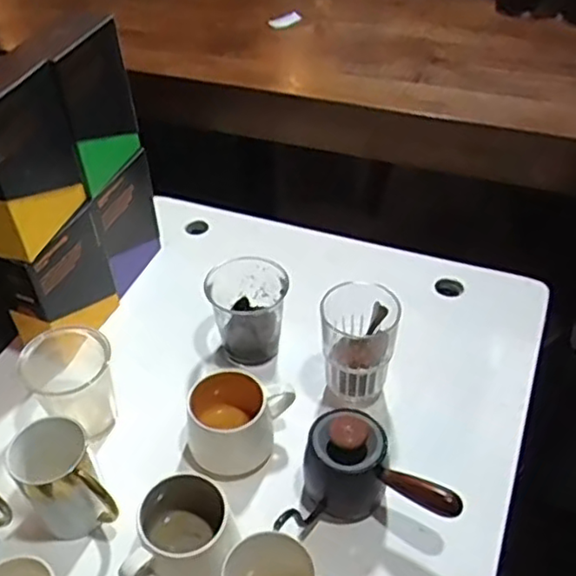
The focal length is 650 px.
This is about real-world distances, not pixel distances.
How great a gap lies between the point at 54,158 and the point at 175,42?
0.536 m

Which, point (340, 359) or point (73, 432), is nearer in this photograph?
point (73, 432)

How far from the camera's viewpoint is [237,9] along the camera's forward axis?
3.833ft

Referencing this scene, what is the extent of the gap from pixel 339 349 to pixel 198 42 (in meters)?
0.680

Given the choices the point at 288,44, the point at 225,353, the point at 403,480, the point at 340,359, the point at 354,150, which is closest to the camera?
the point at 403,480

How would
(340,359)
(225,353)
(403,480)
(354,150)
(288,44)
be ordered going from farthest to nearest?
(288,44) > (354,150) > (225,353) > (340,359) > (403,480)

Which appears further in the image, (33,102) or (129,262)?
(129,262)

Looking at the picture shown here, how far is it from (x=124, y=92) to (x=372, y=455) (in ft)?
1.612

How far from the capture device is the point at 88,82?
695mm

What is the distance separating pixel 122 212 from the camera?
2.648ft

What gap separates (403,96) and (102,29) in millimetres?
396

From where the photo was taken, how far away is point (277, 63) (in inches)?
40.13

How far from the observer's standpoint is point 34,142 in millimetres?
633

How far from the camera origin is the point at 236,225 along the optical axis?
98.8 centimetres

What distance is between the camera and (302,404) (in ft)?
2.346

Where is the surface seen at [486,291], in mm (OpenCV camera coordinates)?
(254, 5, 860)

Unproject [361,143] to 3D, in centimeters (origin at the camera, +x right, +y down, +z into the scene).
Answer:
(10.3, -20.2, 93.4)

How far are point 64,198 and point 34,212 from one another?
5.8 centimetres

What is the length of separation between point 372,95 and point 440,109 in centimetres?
8.9

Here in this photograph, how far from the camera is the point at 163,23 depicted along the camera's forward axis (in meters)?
1.147

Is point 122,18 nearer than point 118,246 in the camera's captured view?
No

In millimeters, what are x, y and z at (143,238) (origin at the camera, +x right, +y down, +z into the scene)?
(-194, -66, 871)

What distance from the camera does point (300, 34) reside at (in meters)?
1.072
